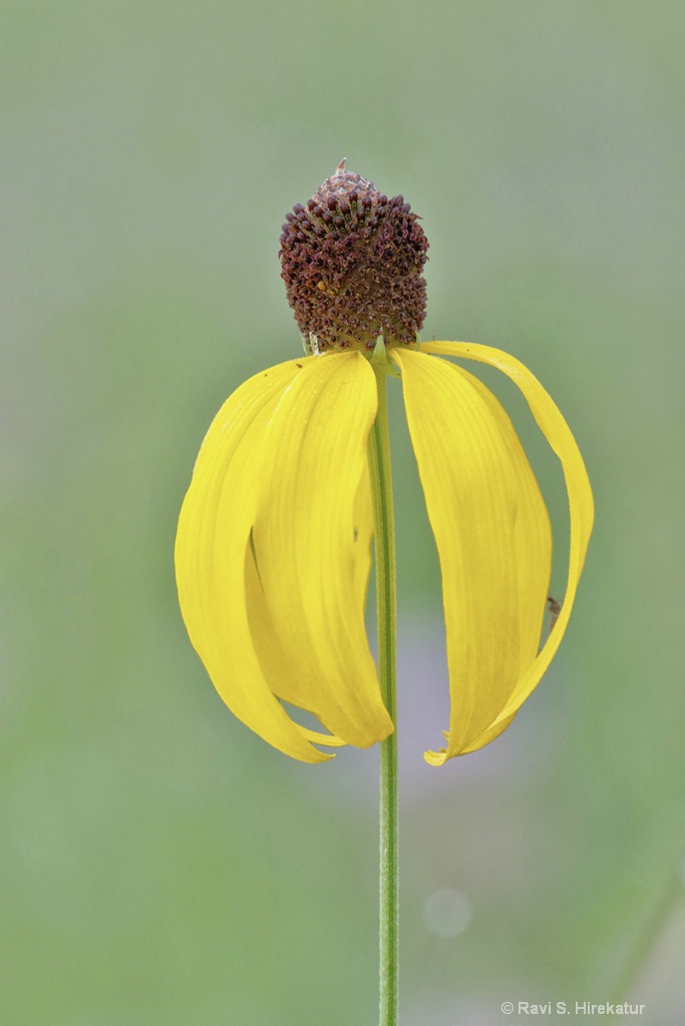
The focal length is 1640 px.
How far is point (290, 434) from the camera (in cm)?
15.3
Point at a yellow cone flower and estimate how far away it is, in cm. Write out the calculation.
Location: (324, 518)
Edges: (365, 181), (369, 743)
Size in pixels = sqrt((369 - 365)^2 + (743 - 181)^2) = 562 px
Physical size ≈ 5.3 cm
Distance = focal length * physical size / size in pixels = 1640 * 5.3 / 562 = 15.5 cm
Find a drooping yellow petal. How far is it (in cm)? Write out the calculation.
Location: (574, 499)
Edges: (516, 711), (522, 364)
Size in pixels = sqrt((522 - 516)^2 + (711 - 364)^2) = 347 px
Physical size ≈ 3.3 cm
Distance = focal length * physical size / size in pixels = 1640 * 3.3 / 347 = 15.6 cm
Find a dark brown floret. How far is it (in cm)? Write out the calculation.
Location: (354, 266)
Edges: (338, 167), (367, 348)
Size in pixels = sqrt((367 - 338)^2 + (348 - 167)^2) = 183 px
Physical size ≈ 1.9 cm
Distance = focal length * physical size / size in pixels = 1640 * 1.9 / 183 = 17.0 cm
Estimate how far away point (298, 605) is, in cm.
15.0
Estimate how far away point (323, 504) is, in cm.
15.0
